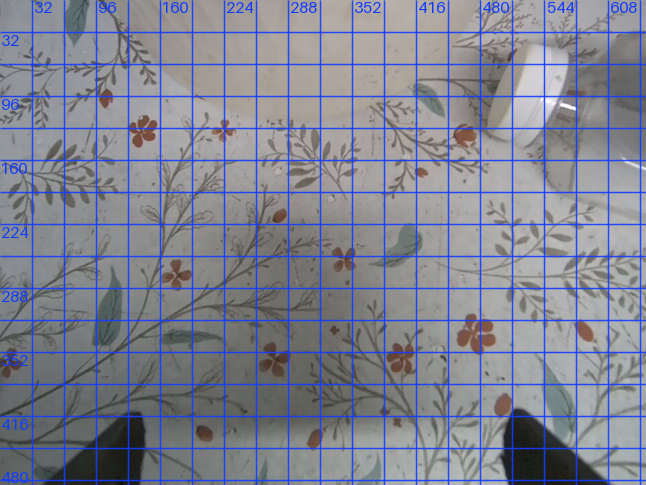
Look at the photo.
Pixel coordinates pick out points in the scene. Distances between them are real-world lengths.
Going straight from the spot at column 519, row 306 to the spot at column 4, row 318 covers 25 centimetres.
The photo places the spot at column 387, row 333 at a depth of 17 centimetres.
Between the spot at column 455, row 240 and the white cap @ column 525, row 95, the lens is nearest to the white cap @ column 525, row 95.
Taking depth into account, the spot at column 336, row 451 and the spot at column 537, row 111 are 16 centimetres apart.
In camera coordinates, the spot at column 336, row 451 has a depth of 16 centimetres.
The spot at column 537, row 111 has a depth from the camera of 15 centimetres.
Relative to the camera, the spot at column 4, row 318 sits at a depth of 18 centimetres.
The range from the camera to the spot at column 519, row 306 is 17 centimetres.
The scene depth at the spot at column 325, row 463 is 16 centimetres.
